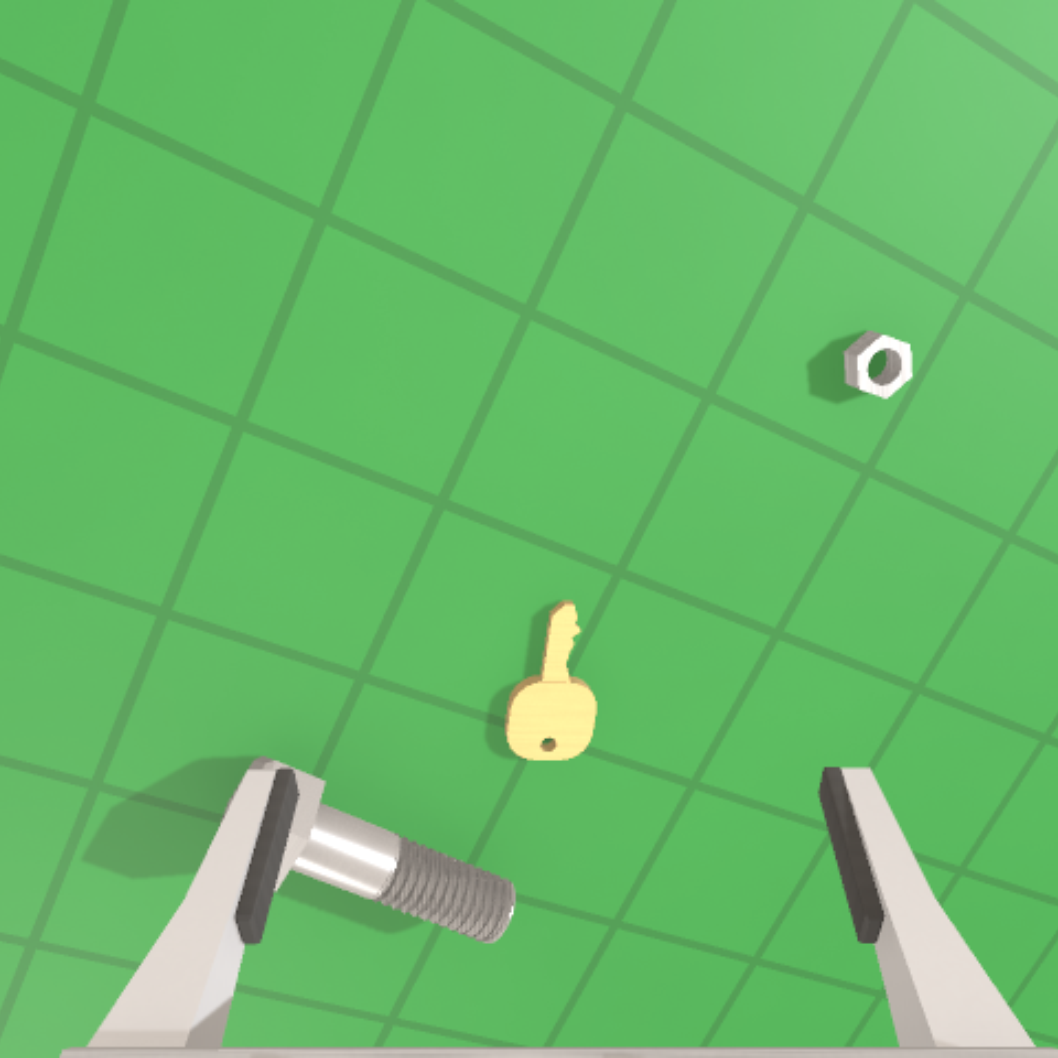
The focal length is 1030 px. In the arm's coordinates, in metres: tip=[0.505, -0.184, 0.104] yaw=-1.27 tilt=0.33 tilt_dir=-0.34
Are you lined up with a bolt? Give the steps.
Bolt: pixel (389, 867)
Going straight down, the gripper lands at: (470, 542)
Error right in the picture ≈ -0.023 m
Error up in the picture ≈ -0.070 m
Picture right, in the arm's axes = (cos(yaw), sin(yaw)) = (cos(-1.27), sin(-1.27)) = (0.296, -0.955)
Picture up, in the arm's axes = (-sin(yaw), cos(yaw)) = (0.955, 0.296)
Move = error right · picture right + error up · picture up = -0.023 · (0.296, -0.955) + (-0.070) · (0.955, 0.296) = (-0.074, 0.001) m
Goal = tip + move = (0.505, -0.184) + (-0.074, 0.001) = (0.431, -0.183) m
Distance to move = √((-0.074)² + 0.001²) = 0.074 m
Lined up (within 0.02 m)? 0.074 ≥ 0.02, so no
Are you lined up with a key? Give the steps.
Key: pixel (552, 699)
Going straight down, the gripper lands at: (470, 542)
Error right in the picture ≈ 0.018 m
Error up in the picture ≈ -0.040 m
Picture right, in the arm's axes = (cos(yaw), sin(yaw)) = (cos(-1.27), sin(-1.27)) = (0.296, -0.955)
Picture up, in the arm's axes = (-sin(yaw), cos(yaw)) = (0.955, 0.296)
Move = error right · picture right + error up · picture up = 0.018 · (0.296, -0.955) + (-0.040) · (0.955, 0.296) = (-0.033, -0.029) m
Goal = tip + move = (0.505, -0.184) + (-0.033, -0.029) = (0.472, -0.213) m
Distance to move = √((-0.033)² + (-0.029)²) = 0.044 m
Lined up (within 0.02 m)? 0.044 ≥ 0.02, so no
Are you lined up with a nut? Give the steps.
Nut: pixel (889, 375)
Going straight down, the gripper lands at: (470, 542)
Error right in the picture ≈ 0.096 m
Error up in the picture ≈ 0.034 m
Picture right, in the arm's axes = (cos(yaw), sin(yaw)) = (cos(-1.27), sin(-1.27)) = (0.296, -0.955)
Picture up, in the arm's axes = (-sin(yaw), cos(yaw)) = (0.955, 0.296)
Move = error right · picture right + error up · picture up = 0.096 · (0.296, -0.955) + 0.034 · (0.955, 0.296) = (0.061, -0.082) m
Goal = tip + move = (0.505, -0.184) + (0.061, -0.082) = (0.566, -0.266) m
Distance to move = √(0.061² + (-0.082)²) = 0.102 m
Lined up (within 0.02 m)? 0.102 ≥ 0.02, so no
